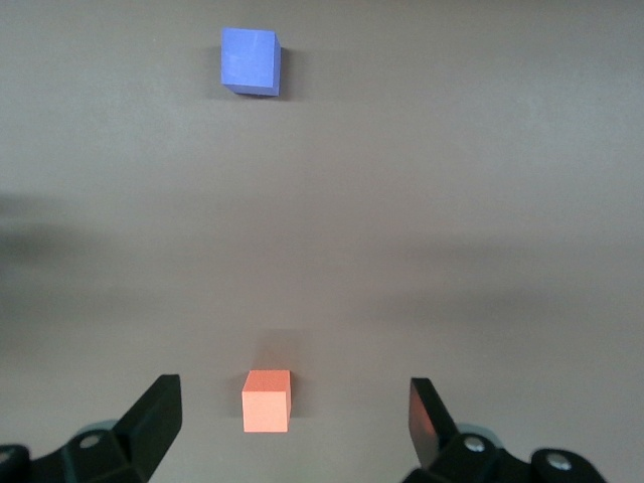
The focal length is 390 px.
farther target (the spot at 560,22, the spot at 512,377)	the spot at 512,377
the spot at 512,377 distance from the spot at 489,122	38 cm
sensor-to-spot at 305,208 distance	54 cm
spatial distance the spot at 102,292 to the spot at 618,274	75 cm
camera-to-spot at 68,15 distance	48 cm
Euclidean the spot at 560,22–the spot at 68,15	62 cm
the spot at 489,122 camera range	51 cm
